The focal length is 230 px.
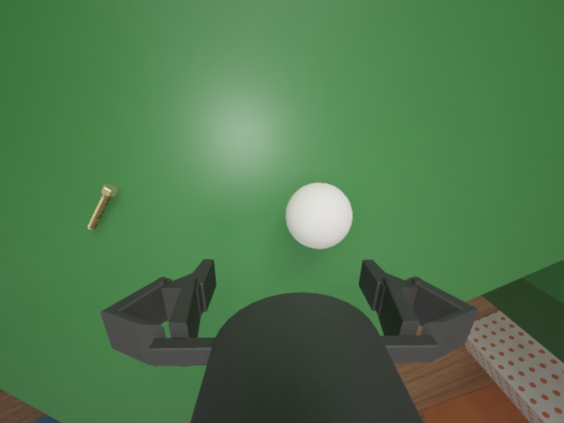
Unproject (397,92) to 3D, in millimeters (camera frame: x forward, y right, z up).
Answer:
(142, 72, 75)

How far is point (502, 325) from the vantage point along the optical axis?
1410 millimetres

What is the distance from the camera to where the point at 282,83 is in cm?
13.7

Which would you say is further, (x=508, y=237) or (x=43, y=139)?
(x=508, y=237)

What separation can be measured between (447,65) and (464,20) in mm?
23

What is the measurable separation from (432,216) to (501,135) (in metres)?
0.069

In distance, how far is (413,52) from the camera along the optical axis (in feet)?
0.442

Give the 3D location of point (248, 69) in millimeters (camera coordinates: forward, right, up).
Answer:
(134, -20, 84)

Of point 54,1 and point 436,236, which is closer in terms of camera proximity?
point 54,1

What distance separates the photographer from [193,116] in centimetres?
14.2

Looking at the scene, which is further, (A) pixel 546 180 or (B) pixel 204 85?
(A) pixel 546 180

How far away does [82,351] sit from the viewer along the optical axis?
0.211m

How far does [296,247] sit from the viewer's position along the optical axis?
0.594 feet

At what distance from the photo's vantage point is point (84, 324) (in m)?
0.199

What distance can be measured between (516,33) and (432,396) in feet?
8.317

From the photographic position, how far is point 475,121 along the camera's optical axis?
0.152 m

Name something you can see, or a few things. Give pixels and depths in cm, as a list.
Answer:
- ball (319, 215): 12.7 cm
- bolt (102, 204): 15.4 cm

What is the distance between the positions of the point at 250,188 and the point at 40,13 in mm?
143
